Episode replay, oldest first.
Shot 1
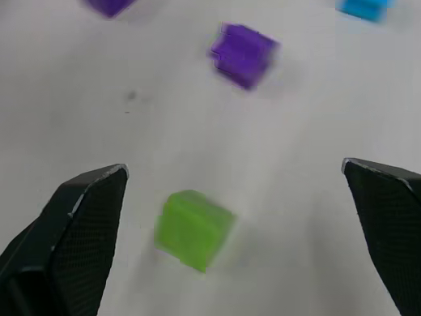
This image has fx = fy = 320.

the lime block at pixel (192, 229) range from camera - 137 millimetres.
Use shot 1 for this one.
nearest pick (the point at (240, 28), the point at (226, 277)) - The point at (226, 277).
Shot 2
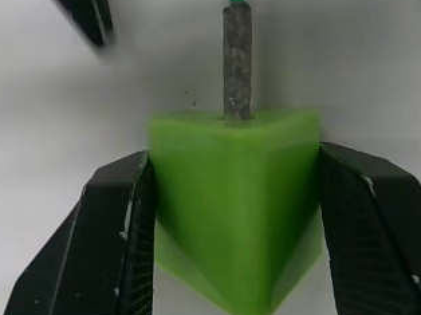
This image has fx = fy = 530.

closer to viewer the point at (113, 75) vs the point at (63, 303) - The point at (63, 303).
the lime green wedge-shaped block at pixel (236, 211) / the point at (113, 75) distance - 38 millimetres.
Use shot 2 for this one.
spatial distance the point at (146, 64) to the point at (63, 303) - 52 millimetres.
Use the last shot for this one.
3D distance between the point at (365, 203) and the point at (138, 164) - 37 millimetres.
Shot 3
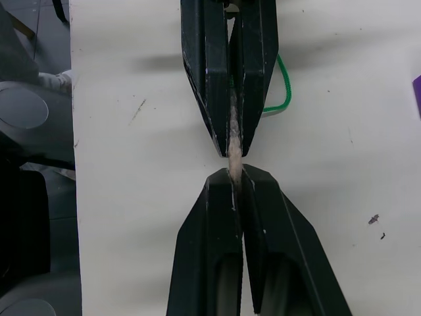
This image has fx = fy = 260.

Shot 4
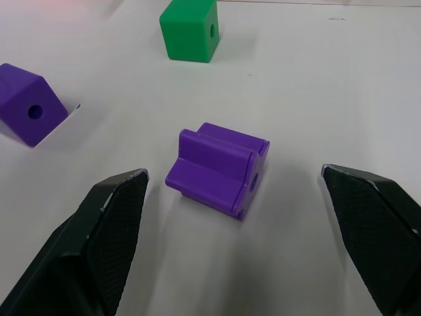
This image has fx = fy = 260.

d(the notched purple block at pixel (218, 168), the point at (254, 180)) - 16 millimetres.
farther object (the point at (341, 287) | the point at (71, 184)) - The point at (71, 184).
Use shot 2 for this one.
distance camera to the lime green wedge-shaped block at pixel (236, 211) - 80 millimetres.
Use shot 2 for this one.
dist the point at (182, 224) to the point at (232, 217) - 13 millimetres.
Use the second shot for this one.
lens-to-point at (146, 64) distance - 100 millimetres.
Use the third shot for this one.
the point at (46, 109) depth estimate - 311 millimetres.
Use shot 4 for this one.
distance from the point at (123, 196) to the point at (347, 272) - 78 millimetres.
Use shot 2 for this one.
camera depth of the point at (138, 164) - 89 millimetres.
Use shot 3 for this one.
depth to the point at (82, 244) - 141 millimetres.
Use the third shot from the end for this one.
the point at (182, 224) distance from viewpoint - 91 millimetres.
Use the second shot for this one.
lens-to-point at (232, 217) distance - 80 millimetres.
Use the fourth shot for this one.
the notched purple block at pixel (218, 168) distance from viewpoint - 96 millimetres.
